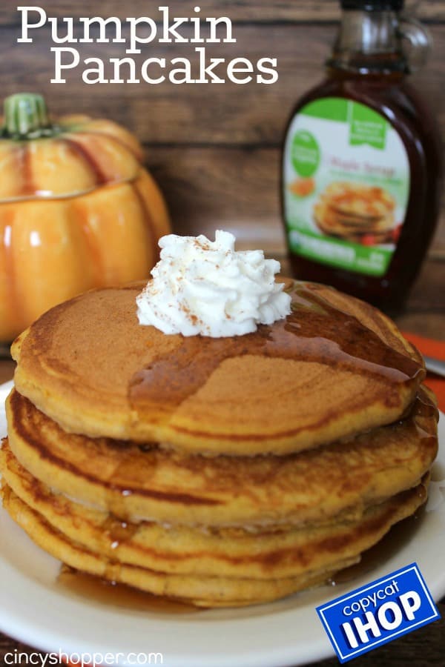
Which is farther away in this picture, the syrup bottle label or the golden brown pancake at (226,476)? syrup bottle label
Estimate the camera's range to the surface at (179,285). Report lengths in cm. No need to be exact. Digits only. 37
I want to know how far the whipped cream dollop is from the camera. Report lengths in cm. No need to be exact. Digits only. 37
